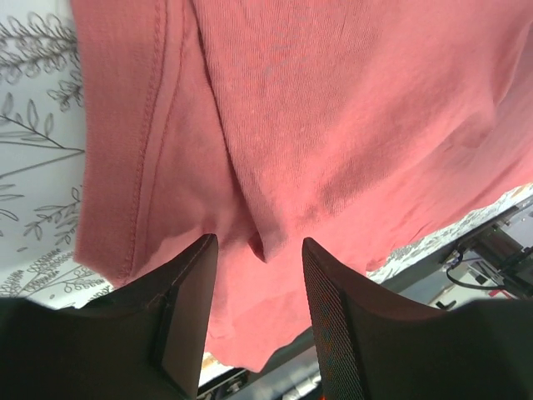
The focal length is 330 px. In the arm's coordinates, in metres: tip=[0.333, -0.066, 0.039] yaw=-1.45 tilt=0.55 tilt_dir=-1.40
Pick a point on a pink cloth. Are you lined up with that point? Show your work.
Pink cloth: pixel (352, 125)
Where the gripper would land: (235, 213)
Offset right in the image ≈ 0.063 m
Offset up in the image ≈ 0.032 m
Image right, in the arm's axes = (cos(yaw), sin(yaw)) = (cos(-1.45), sin(-1.45)) = (0.121, -0.993)
Image up, in the arm's axes = (-sin(yaw), cos(yaw)) = (0.993, 0.121)
Move = offset right × image right + offset up × image up = 0.063 × (0.121, -0.993) + 0.032 × (0.993, 0.121) = (0.039, -0.059) m
New position = tip + move = (0.333, -0.066) + (0.039, -0.059) = (0.372, -0.125) m
Length of the move = √(0.039² + (-0.059)²) = 0.071 m
Lined up (within 0.02 m)? 0.071 ≥ 0.02, so no
